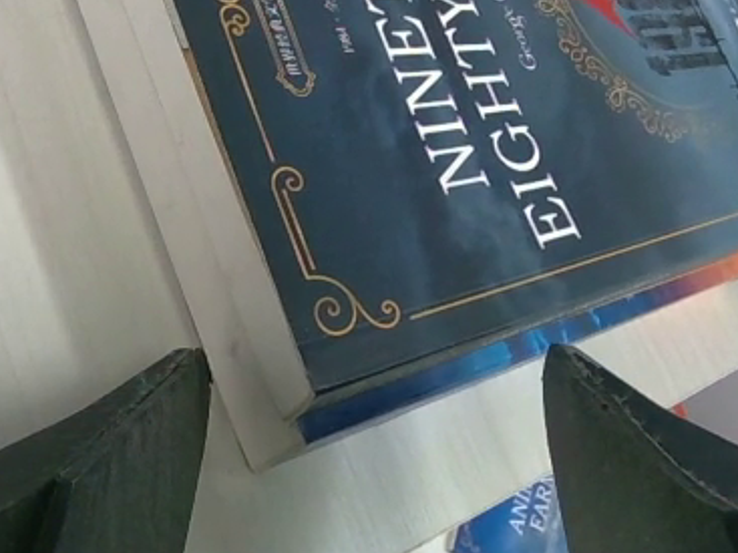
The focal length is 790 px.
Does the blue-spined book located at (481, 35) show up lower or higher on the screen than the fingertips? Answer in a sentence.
The blue-spined book located at (481, 35) is higher in the picture.

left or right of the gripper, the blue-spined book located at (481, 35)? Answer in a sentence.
The lateral correction needed for the blue-spined book located at (481, 35) is to the right.

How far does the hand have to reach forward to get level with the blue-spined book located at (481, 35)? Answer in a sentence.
Counting only the direction the gripper points, the blue-spined book located at (481, 35) is ahead of the jaw tips by 0.068 meters.

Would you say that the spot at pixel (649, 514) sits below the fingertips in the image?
Yes.

